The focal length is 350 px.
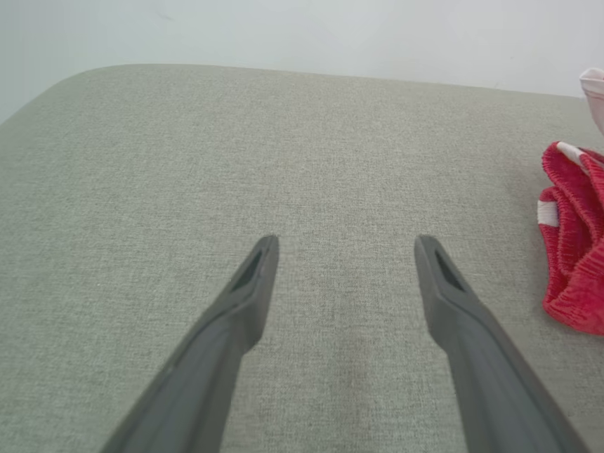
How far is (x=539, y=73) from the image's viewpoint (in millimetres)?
523

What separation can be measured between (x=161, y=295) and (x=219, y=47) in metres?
0.48

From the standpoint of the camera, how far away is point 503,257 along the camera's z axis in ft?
0.66

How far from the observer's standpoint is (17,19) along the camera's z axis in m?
0.54

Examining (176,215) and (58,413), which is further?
(176,215)

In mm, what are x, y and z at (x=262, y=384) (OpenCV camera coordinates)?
(-18, 74, 166)

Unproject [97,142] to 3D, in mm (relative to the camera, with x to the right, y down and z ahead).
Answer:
(-164, -68, 288)

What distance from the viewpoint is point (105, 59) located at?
572mm

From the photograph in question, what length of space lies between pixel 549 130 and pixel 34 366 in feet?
1.37

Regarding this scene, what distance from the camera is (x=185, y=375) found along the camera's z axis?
6.7 centimetres

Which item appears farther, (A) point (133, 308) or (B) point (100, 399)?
(A) point (133, 308)

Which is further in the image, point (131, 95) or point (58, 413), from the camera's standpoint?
point (131, 95)

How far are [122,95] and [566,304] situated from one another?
402mm

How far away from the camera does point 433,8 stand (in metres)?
0.47

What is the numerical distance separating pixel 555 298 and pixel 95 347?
241 mm

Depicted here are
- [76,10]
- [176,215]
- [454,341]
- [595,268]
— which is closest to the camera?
[454,341]

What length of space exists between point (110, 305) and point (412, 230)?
0.577 feet

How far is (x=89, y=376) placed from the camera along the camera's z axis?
17.1cm

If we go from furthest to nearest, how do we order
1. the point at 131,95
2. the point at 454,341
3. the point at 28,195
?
the point at 131,95
the point at 28,195
the point at 454,341

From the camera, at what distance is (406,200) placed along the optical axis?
0.753 ft

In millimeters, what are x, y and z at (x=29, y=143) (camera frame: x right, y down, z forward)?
(-226, -69, 300)

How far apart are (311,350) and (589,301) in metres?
0.14

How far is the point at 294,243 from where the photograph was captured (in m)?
0.21
